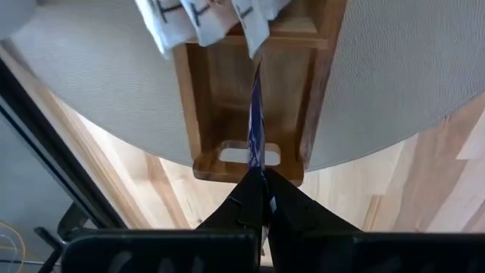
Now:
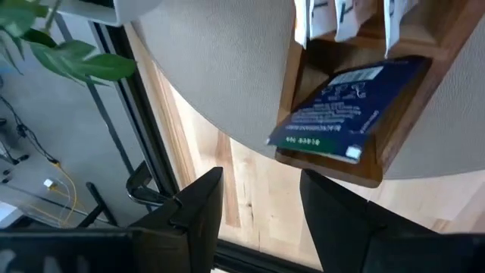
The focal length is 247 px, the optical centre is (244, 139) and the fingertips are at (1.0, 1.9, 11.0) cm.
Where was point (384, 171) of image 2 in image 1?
[305, 167]
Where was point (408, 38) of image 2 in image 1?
[287, 31]
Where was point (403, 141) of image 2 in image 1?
[315, 133]
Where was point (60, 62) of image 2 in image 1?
out of view
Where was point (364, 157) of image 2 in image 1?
[284, 157]
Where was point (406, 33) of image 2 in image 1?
[288, 27]
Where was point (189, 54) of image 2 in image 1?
[84, 74]
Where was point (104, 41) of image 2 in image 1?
out of view
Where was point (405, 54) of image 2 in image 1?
[290, 48]
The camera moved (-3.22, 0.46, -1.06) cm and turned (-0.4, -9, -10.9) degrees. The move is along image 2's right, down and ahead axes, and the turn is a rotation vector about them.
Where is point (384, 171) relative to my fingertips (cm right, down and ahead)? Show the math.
Same point in image 1: (305, 167)
Lens distortion: small
Corrected for the turn = (305, 167) rotated by (0.4, 9, 10.9) degrees = (341, 182)
Disparity in x = 341 - 384 = -43 px
Pixels from centre = 341 - 244 = 97 px
Depth = (focal length * move right - pixels from centre * move ahead) / disparity = (247 * (-3.22) - 97 * (-1.06)) / (-43) = (-795.34 - (-102.82)) / (-43) = -692.52 / (-43) = 16.1 cm
Right of the camera = (x - centre x) * depth / focal length = (384 - 244) * 16.1 / 247 = 9.1 cm
Down from the camera = (y - centre y) * depth / focal length = (171 - 139) * 16.1 / 247 = 2.1 cm
Offset = (right, down, depth) - fingertips = (9.1, 2.1, 16.1) - (1.0, 1.9, 11.0) = (8.1, 0.2, 5.1) cm
Would closing now pinch that exact spot? no
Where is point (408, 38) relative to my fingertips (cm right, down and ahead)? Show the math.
Same point in image 1: (287, 31)
Lens distortion: small
Corrected for the turn = (287, 31) rotated by (0.4, 9, 10.9) degrees = (350, 38)
Disparity in x = 350 - 408 = -58 px
Pixels from centre = 350 - 244 = 106 px
Depth = (focal length * move right - pixels from centre * move ahead) / disparity = (247 * (-3.22) - 106 * (-1.06)) / (-58) = (-795.34 - (-112.36)) / (-58) = -682.98 / (-58) = 11.8 cm
Right of the camera = (x - centre x) * depth / focal length = (408 - 244) * 11.8 / 247 = 7.8 cm
Down from the camera = (y - centre y) * depth / focal length = (38 - 139) * 11.8 / 247 = -4.8 cm
Offset = (right, down, depth) - fingertips = (7.8, -4.8, 11.8) - (1.0, 1.9, 11.0) = (6.8, -6.7, 0.8) cm
Would closing now pinch that exact spot? no
